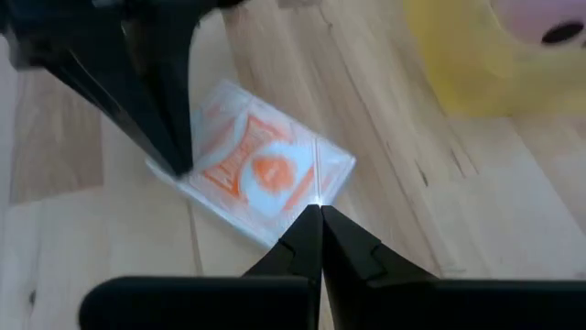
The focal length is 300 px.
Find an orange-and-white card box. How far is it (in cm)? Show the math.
Location: (271, 170)
Opposite edges: (224, 219), (287, 116)
Apparent size = √((287 - 224)² + (219 - 116)²) = 121 px
Physical size ≈ 7.2 cm
Depth = focal length · physical size / apparent size = 300 · 7.2 / 121 = 17.9 cm
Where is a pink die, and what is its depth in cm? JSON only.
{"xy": [546, 22], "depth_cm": 15.8}
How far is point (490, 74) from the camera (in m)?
0.168
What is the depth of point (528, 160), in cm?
19.6
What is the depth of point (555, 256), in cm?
17.1
